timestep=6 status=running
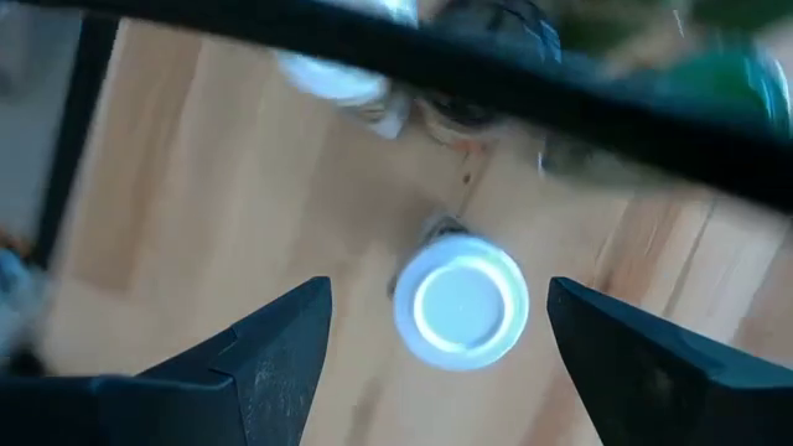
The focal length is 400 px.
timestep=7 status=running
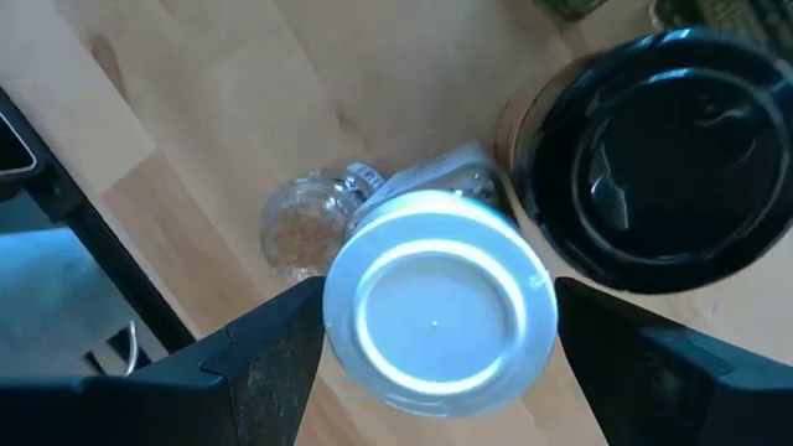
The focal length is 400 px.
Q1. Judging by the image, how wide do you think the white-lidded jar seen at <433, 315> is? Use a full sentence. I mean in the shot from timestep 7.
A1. In reality, the white-lidded jar seen at <433, 315> is 2.0 in wide.

